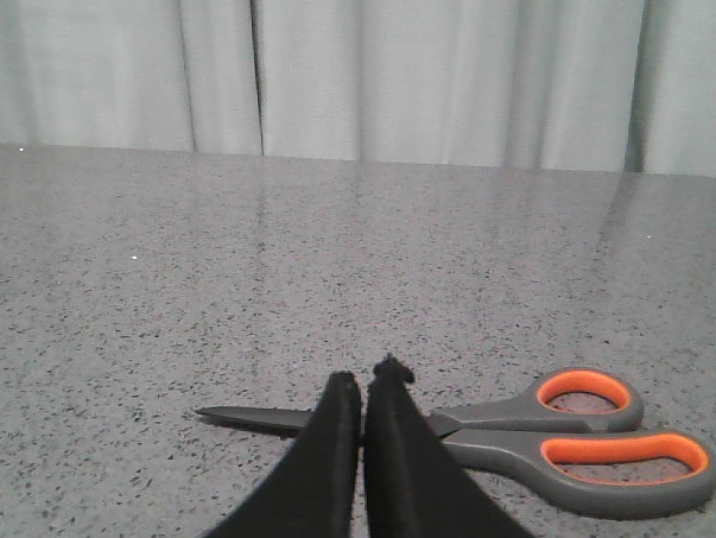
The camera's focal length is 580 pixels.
Query: Work out how far the whole scissors seen at <543, 432> is from the camera's viewpoint. Give it in cm.
Result: 23.4
Query: Which of these two is further from the camera: the surface at <711, 404>, the surface at <21, 284>?
Result: surface at <21, 284>
Query: Depth of the surface at <350, 131> from the viewer? Give it in cm.
Result: 60.9
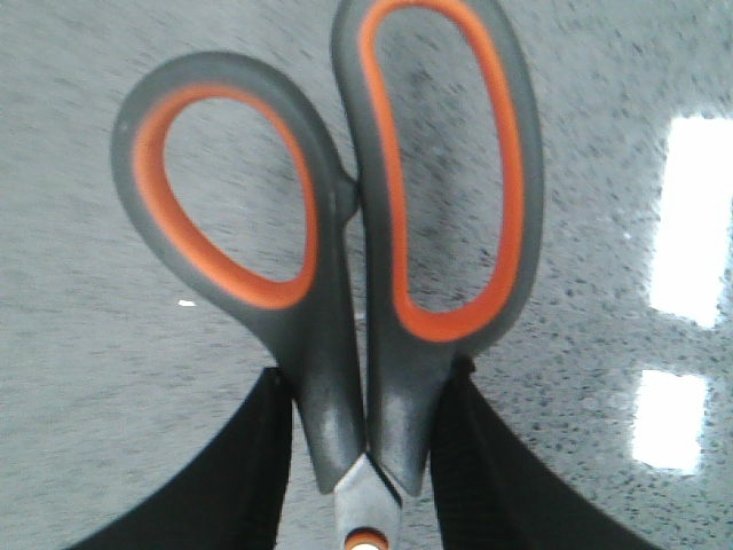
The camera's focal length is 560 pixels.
Query: Work out how far the surface at <690, 297> is from the camera's viewpoint. Give it in cm.
Result: 21.0
Query: Which of these two is further from the camera: the surface at <567, 520>, the surface at <300, 293>?
Result: surface at <300, 293>
Query: Depth of the surface at <436, 204> from the viewer? Give it in cm.
Result: 23.6
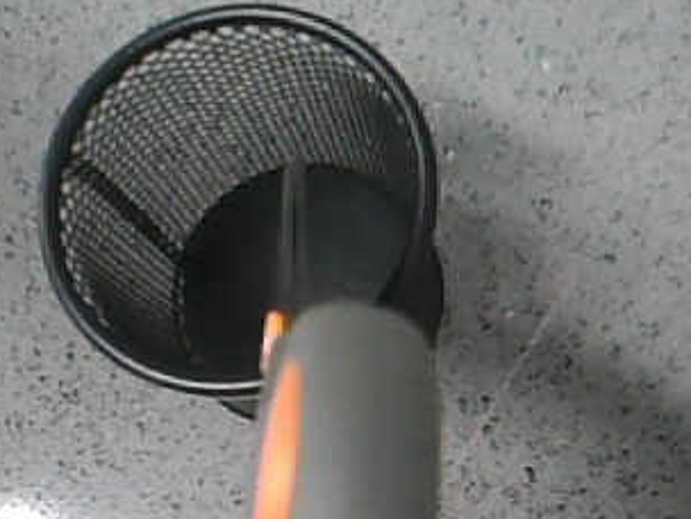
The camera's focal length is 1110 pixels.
Query: Work out how far the surface at <46, 415> is from the camera's viewpoint. Give it in cm.
Result: 33.4
Query: Which of these two is further from the camera: the surface at <330, 435>, the surface at <328, 178>?
Result: surface at <328, 178>
Query: Depth of the surface at <351, 144> from the viewer? Give it in cm.
Result: 30.8
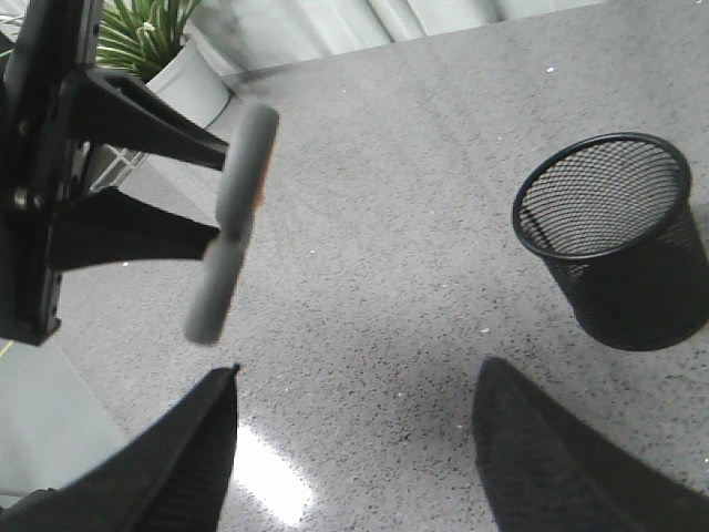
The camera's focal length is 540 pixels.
Query: Work out how far the potted plant seen at <155, 50> is from the camera's viewpoint. Give it in cm.
Result: 97.5
Query: Which of these two is further from the camera: the surface at <434, 334>, the held scissors seen at <232, 223>?
Result: surface at <434, 334>
Query: Depth of the surface at <639, 63> from the viewer? Give it in cm.
Result: 47.3
